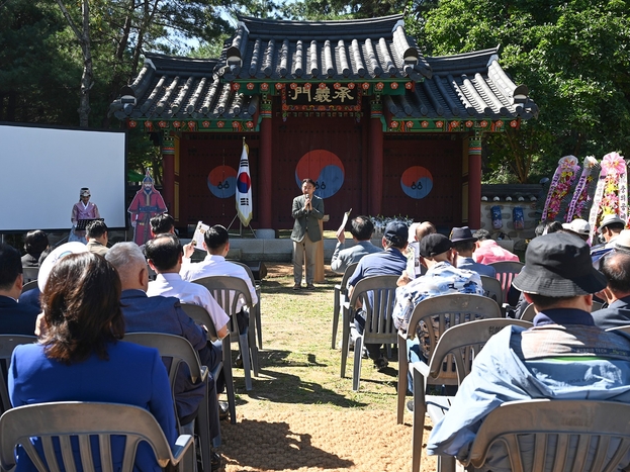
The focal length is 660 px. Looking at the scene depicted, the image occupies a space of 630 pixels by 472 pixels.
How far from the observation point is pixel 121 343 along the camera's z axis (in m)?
2.05

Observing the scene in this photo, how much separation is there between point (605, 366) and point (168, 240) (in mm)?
2379

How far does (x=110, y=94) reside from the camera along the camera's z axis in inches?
762

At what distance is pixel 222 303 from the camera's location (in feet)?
15.4

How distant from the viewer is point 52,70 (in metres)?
15.9

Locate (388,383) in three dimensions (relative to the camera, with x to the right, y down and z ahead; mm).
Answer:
(553, 1107, 4948)

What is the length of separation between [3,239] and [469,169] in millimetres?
9012

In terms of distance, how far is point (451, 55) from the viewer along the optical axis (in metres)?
15.1

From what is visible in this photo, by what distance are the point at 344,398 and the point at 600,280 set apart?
9.07 feet

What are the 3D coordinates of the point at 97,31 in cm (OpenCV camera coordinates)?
(-636, -597, 1926)

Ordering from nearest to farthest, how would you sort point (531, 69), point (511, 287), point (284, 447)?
point (284, 447) < point (511, 287) < point (531, 69)

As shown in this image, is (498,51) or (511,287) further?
(498,51)

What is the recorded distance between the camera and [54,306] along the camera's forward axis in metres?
1.98

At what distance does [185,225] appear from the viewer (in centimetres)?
1368

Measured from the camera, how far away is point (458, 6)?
1590 centimetres

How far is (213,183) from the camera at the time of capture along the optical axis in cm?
1370

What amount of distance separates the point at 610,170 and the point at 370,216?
4322mm

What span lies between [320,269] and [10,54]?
1056 cm

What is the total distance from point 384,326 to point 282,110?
8937mm

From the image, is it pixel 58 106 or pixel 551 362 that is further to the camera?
pixel 58 106

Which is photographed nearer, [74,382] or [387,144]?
[74,382]

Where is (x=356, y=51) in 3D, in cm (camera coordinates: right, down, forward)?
(82, -368, 1313)

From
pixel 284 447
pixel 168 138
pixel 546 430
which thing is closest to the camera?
pixel 546 430
